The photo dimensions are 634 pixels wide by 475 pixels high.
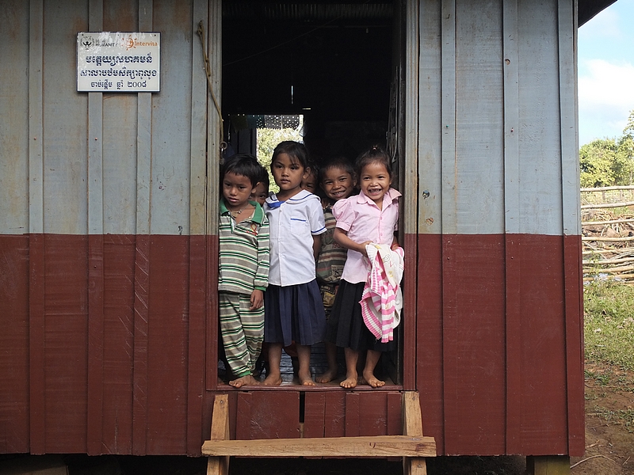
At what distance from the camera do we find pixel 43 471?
3.52 m

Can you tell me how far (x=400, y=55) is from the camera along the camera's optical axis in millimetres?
3490

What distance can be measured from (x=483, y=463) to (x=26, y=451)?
3.37 m

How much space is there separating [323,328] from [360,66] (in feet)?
12.3

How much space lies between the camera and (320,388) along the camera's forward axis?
3359 mm

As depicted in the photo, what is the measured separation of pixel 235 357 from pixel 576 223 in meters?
2.17

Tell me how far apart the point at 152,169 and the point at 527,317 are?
2.37 metres

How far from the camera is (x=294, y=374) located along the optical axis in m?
3.95

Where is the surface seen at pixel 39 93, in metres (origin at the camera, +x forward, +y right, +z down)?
(3.28, -1.61, -0.84)

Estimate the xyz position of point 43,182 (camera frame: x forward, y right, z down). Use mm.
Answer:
(3281, -1592, -320)

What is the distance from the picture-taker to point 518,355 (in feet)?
10.9

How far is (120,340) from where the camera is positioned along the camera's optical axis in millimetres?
3305

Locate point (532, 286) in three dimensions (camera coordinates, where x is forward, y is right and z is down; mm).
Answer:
(3326, 1273, 292)

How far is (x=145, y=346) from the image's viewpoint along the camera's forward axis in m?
3.30

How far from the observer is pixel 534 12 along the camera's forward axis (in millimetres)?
3367

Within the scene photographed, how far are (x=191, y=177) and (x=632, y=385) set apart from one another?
544 cm

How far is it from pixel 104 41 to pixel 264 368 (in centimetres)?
254

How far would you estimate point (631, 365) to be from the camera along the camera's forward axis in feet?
21.8
